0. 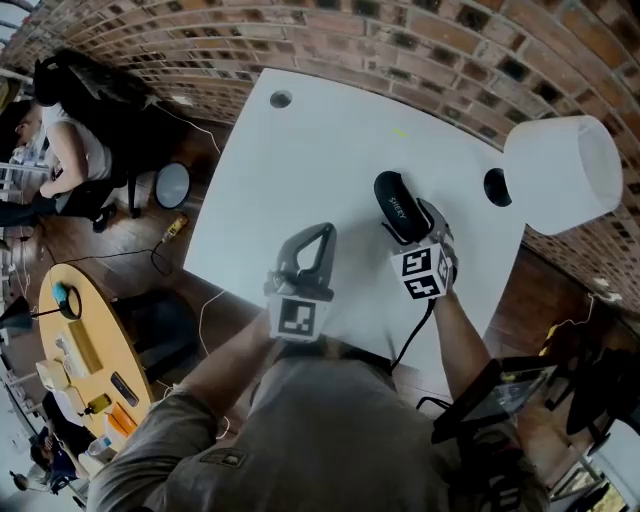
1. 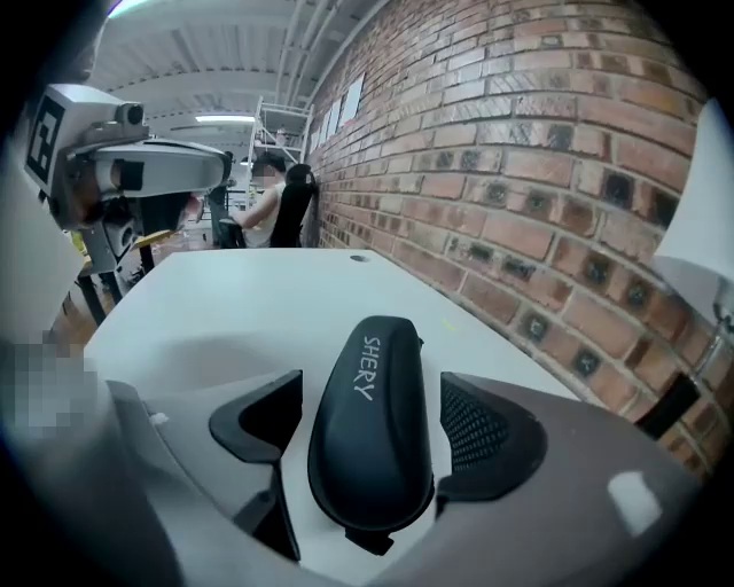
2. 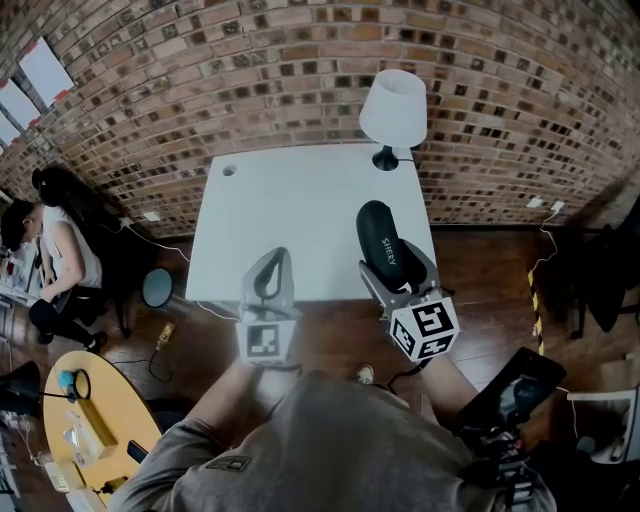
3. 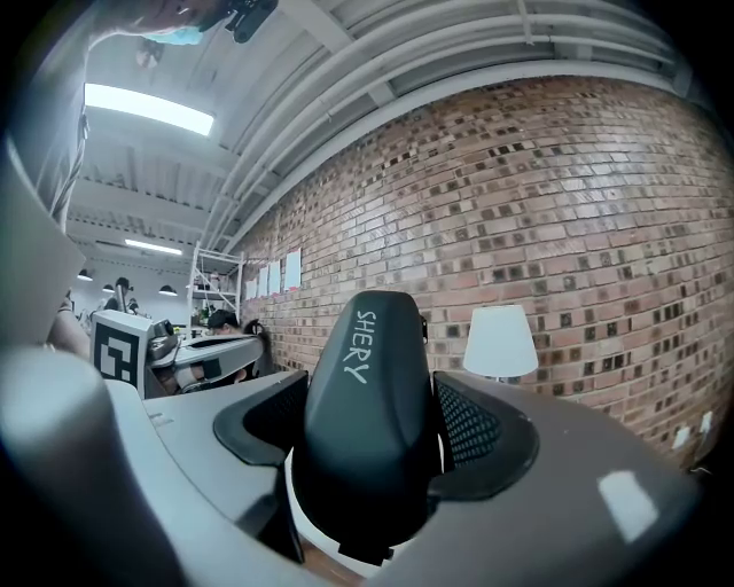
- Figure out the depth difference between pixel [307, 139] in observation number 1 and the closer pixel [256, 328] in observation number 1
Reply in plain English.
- The gap is 132.4 cm.
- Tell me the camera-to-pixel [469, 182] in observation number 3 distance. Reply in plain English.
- Somewhere near 59.8 cm.
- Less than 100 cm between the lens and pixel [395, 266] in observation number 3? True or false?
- True.
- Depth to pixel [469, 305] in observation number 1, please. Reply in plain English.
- Roughly 30.8 cm from the viewpoint.
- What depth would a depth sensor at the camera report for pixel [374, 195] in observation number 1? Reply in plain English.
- Roughly 56.0 cm from the viewpoint.
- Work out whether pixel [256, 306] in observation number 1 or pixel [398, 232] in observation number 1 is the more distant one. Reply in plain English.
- Pixel [398, 232] in observation number 1, it's more distant.
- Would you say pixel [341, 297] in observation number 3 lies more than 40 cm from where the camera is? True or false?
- True.
